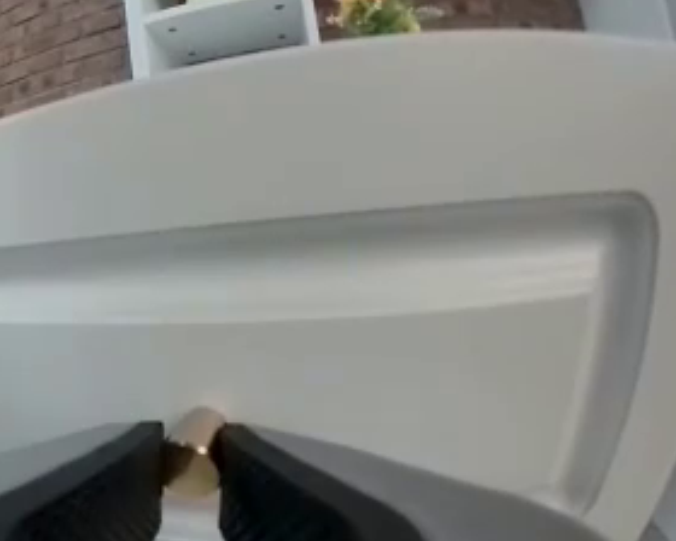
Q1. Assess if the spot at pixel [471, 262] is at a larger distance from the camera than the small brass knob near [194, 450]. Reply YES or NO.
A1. YES

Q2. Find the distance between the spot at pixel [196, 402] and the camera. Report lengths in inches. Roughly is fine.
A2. 4 inches

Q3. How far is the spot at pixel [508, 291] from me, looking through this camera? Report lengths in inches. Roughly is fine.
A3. 5 inches

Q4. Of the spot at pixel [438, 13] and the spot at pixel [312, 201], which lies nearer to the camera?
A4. the spot at pixel [312, 201]

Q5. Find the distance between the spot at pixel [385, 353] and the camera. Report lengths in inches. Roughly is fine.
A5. 4 inches

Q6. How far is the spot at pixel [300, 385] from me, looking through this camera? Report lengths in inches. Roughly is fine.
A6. 4 inches

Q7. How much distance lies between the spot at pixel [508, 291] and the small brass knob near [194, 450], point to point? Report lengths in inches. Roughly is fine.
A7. 4 inches

